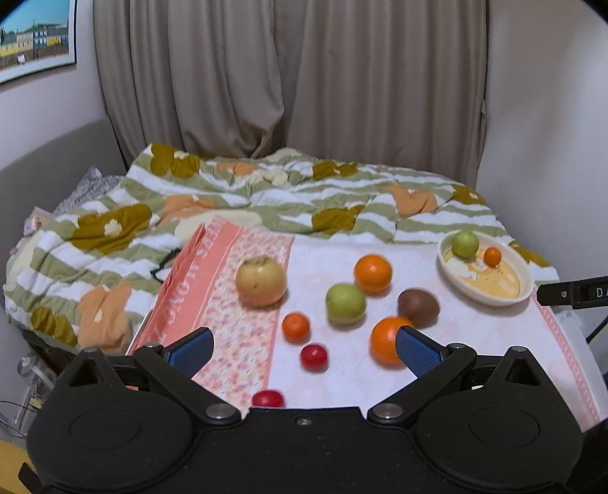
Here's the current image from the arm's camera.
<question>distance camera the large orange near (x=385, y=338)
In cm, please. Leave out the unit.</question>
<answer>31.0</answer>
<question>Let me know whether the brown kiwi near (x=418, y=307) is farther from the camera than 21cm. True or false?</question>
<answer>true</answer>
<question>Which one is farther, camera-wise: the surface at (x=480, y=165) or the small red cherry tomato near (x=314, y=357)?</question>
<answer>surface at (x=480, y=165)</answer>
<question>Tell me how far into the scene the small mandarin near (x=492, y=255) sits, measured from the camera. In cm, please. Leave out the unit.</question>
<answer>44.9</answer>
